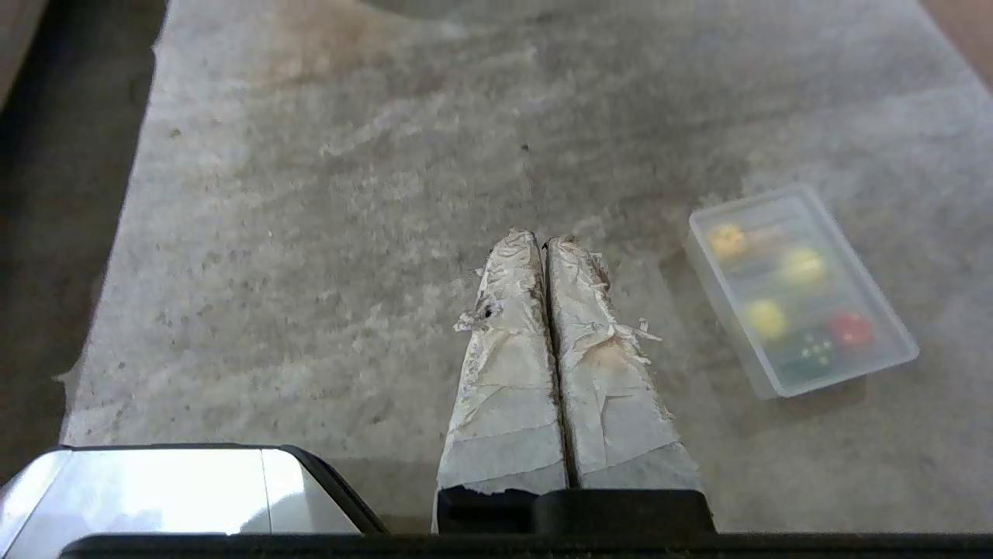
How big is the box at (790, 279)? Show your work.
True size ≈ 26.7 cm
Opposite edges: (750, 198), (842, 381)
Size in the image = √((842 - 750)² + (381 - 198)²) = 205 px
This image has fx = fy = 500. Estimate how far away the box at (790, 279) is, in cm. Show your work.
Distance = focal length · true size / size in the image = 500 · 26.7 / 205 = 65.1 cm
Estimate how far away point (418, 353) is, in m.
0.716
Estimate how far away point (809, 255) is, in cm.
66.6
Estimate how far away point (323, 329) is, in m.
0.744
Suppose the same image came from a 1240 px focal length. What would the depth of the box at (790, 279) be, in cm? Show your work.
Distance = focal length · true size / size in the image = 1240 · 26.7 / 205 = 161.5 cm
